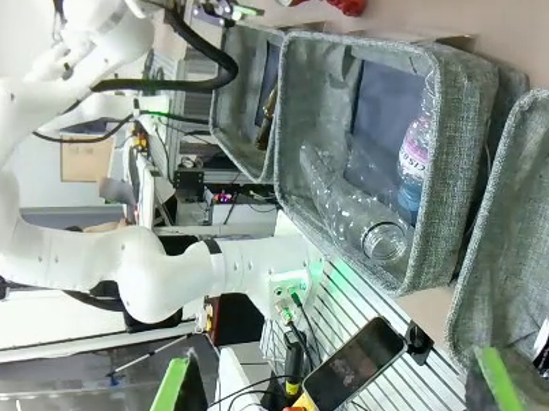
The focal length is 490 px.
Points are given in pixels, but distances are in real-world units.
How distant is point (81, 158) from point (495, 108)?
9.378 feet

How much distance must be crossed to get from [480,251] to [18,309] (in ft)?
12.796

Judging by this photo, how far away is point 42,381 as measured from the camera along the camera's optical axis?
3.273 meters

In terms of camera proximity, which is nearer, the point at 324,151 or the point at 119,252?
the point at 324,151

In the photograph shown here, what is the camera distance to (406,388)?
29.32 inches

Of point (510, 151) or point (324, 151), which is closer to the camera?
point (510, 151)

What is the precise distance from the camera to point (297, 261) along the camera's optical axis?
1.028 meters

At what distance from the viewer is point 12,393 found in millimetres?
3129

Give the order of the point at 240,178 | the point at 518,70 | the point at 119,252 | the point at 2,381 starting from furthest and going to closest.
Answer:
the point at 2,381
the point at 240,178
the point at 119,252
the point at 518,70

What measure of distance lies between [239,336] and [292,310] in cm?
154.9

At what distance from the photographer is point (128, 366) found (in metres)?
3.540

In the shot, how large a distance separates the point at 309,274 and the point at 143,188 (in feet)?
5.703

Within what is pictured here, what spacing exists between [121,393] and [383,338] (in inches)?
124.91

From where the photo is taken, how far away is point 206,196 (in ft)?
8.512

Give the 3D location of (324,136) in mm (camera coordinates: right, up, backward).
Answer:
(66, 92, -654)

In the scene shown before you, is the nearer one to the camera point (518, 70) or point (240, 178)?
point (518, 70)

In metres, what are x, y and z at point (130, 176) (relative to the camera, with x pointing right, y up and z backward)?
(-0.854, 0.178, -2.841)

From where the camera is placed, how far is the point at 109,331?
11.226 ft

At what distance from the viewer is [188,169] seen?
248.1 cm

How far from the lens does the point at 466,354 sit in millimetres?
362

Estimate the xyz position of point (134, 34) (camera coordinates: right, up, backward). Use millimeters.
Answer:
(-222, 267, -725)

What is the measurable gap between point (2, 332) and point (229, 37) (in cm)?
337.5

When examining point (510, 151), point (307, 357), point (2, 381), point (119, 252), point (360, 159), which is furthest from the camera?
point (2, 381)
